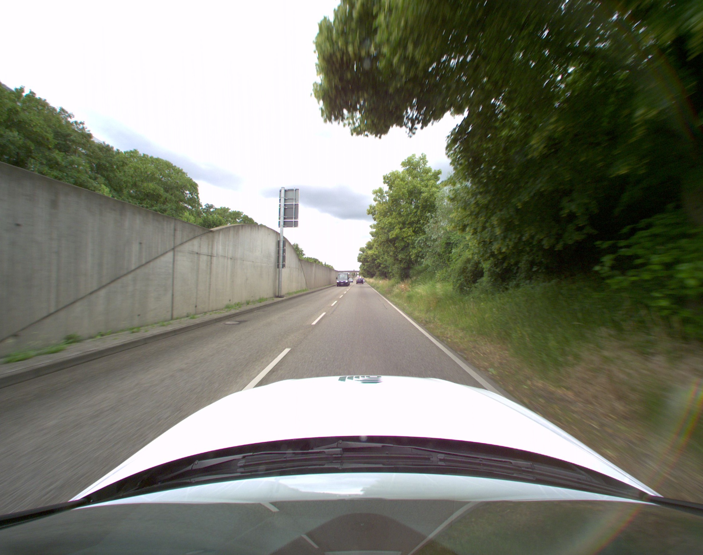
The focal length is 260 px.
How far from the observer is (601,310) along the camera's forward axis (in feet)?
14.9

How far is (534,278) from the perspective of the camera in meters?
7.79

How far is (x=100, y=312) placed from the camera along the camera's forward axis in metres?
6.16

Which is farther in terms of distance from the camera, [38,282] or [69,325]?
[69,325]

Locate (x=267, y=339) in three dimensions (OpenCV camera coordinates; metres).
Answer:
(-2.21, 1.58, 6.58)

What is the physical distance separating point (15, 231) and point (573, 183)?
9571mm

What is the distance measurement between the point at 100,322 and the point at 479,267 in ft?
35.1

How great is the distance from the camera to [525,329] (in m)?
5.18

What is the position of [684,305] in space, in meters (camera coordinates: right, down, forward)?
(4.25, 0.37, 3.41)

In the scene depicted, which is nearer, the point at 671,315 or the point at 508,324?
the point at 671,315

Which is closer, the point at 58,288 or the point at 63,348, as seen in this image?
the point at 63,348

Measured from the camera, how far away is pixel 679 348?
129 inches

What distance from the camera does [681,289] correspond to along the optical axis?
2919 mm

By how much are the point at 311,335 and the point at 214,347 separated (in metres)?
2.32

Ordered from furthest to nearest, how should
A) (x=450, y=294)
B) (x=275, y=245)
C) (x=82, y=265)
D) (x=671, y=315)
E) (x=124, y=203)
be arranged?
(x=275, y=245), (x=450, y=294), (x=124, y=203), (x=82, y=265), (x=671, y=315)

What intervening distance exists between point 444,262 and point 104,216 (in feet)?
51.2

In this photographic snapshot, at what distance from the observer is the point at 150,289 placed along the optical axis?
764cm

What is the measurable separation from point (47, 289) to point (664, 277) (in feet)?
32.5

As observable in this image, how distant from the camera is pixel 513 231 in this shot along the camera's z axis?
16.4ft

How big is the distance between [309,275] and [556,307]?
27.3m

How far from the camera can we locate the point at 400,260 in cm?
2211

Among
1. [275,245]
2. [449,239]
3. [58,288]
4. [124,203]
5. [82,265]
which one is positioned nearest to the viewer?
[58,288]

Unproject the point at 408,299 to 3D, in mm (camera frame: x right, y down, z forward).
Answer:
(2953, 1312, 15007)
